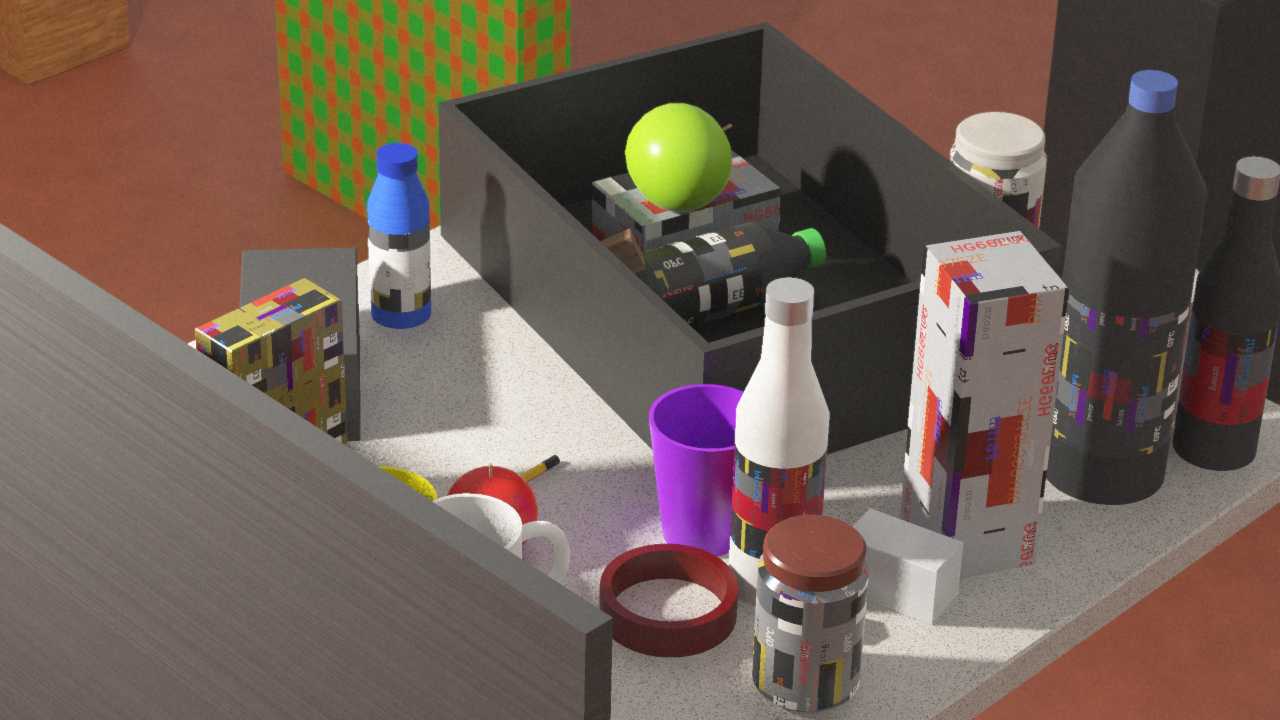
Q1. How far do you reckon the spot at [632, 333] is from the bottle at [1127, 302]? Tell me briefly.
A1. Close to 1.1 feet.

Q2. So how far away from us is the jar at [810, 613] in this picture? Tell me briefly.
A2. Roughly 5.9 feet.

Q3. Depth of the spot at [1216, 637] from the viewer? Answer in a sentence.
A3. It's 11.2 feet away.

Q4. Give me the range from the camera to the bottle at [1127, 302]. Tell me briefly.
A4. 6.4 feet or so.

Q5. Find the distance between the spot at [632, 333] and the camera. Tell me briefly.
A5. 6.8 feet or so.

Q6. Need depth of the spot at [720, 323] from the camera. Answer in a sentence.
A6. The spot at [720, 323] sits about 7.3 feet away.

